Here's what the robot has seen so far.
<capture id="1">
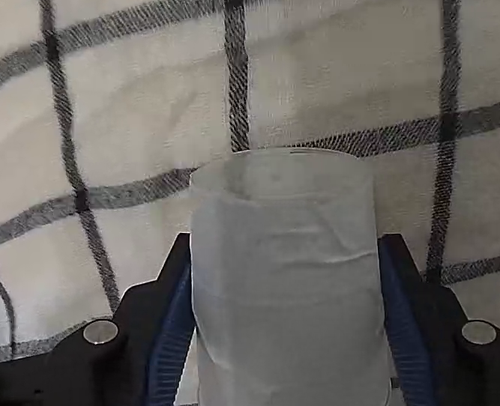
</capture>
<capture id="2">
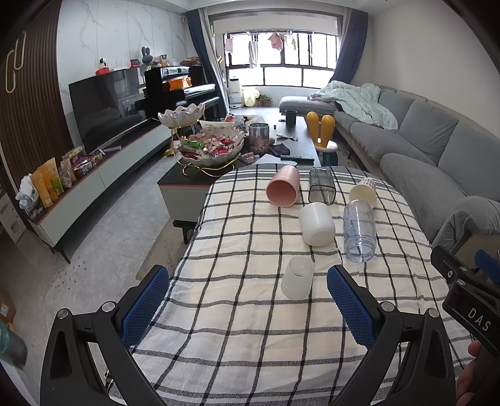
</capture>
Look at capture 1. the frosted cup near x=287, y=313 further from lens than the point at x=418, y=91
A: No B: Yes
A
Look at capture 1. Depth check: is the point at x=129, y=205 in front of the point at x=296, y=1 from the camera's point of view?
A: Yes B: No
B
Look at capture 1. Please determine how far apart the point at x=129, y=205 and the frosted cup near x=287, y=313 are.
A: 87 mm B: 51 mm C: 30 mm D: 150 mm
A
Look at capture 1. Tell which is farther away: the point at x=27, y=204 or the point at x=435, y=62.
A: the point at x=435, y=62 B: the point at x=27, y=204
B
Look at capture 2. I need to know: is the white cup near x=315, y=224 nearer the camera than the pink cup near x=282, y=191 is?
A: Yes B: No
A
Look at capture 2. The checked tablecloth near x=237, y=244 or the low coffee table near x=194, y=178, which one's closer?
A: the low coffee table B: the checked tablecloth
B
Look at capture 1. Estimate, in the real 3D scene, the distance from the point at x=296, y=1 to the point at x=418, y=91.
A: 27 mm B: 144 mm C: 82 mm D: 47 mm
D
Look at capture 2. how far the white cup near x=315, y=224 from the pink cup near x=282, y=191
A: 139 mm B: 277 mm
A
